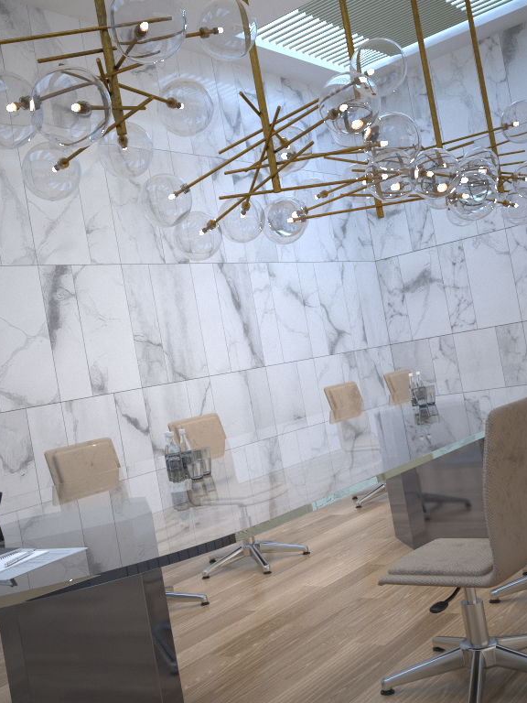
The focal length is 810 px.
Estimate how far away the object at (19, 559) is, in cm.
225.7
